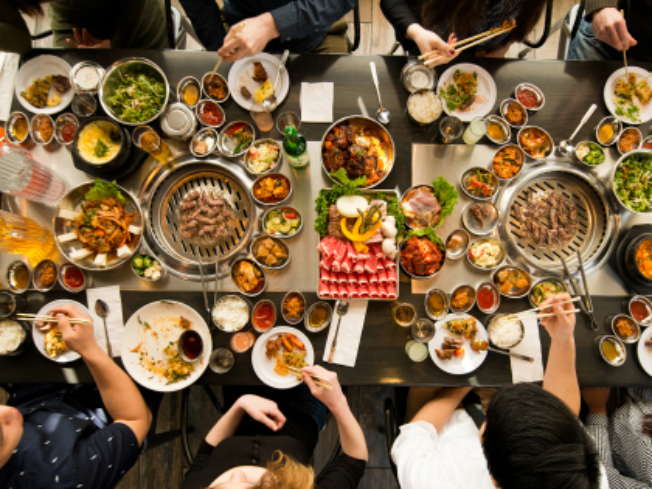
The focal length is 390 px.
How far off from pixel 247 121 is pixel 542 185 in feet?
6.54

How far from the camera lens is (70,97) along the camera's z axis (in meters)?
2.54

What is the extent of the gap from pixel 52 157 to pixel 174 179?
0.74m

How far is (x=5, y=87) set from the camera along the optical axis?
2.59 m

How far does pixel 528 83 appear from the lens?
2417 mm

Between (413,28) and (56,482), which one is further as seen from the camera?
(413,28)

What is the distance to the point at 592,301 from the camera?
2.35 metres

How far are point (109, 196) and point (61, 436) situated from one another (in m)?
1.35

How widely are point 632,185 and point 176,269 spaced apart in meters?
2.94

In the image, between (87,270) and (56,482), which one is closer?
(56,482)

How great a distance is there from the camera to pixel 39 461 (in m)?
2.15

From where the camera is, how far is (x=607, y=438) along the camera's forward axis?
2.44 m

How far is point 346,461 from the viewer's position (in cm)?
231

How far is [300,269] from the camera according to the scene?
7.99 feet

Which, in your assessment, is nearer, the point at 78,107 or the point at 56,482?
the point at 56,482

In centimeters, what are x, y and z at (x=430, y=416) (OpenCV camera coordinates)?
(67, 108, 242)

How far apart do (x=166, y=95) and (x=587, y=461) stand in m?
2.96

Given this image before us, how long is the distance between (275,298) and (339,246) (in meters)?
0.53

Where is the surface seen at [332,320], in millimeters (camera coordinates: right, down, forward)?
(54, 463, 2398)

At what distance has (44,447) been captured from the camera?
221cm

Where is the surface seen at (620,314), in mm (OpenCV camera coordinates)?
(1872, 442, 2307)
